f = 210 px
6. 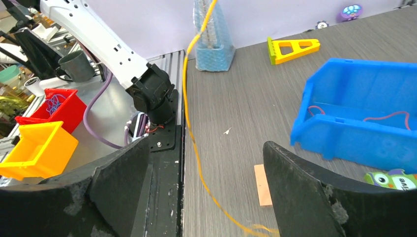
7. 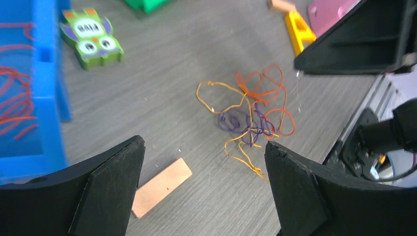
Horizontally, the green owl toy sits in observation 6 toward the right.
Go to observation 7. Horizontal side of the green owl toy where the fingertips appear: right
